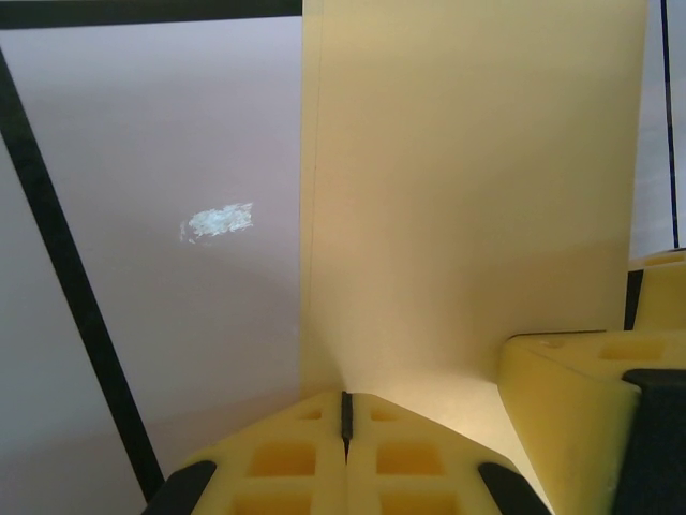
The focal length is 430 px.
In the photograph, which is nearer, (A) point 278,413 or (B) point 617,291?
(A) point 278,413

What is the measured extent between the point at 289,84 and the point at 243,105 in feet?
0.035

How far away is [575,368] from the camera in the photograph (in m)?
0.073

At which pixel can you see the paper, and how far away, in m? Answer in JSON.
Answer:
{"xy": [472, 193], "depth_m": 0.105}

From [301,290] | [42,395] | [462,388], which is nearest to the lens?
[42,395]

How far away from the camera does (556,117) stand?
114 millimetres

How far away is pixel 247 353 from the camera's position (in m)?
0.083

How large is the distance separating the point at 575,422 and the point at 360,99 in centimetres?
7.5

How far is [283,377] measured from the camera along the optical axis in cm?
8.8

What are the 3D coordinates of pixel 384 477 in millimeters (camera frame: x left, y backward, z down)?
(-6, -59, 31)

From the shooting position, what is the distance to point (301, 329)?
0.089 meters

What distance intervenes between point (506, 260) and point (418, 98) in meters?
0.048

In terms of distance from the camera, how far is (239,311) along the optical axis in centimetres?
8.2

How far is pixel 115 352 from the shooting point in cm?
7.2

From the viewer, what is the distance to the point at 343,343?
0.094m

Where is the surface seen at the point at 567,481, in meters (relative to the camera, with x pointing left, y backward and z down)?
(-0.041, -0.076, 0.040)

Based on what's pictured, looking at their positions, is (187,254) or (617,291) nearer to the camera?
(187,254)

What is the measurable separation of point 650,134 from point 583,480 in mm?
136
